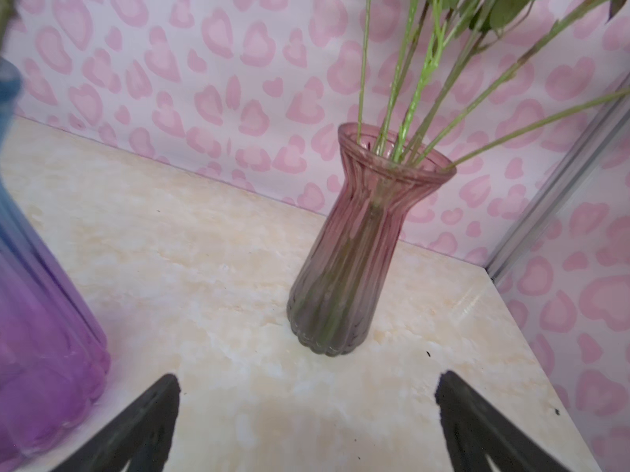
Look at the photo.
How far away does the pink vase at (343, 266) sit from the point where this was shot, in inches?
9.6 inches, roughly.

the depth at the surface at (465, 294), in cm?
46.0 centimeters from the camera.

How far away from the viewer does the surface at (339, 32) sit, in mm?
Approximately 425 millimeters.

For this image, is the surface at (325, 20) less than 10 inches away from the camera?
no

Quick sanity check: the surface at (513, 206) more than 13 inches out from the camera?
yes

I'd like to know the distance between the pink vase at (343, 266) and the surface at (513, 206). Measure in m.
approx 0.452 meters

